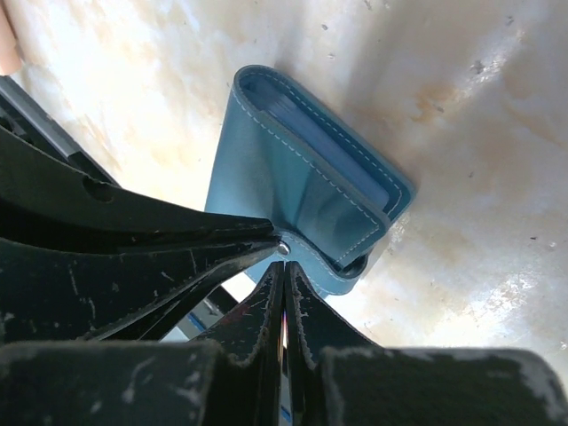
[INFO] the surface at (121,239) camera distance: 10.2 centimeters
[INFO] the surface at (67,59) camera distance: 26.6 centimeters
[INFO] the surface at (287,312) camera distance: 9.8 centimeters
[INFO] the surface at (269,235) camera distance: 15.8 centimeters
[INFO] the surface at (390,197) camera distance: 12.8 centimeters
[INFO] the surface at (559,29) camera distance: 8.0 centimeters
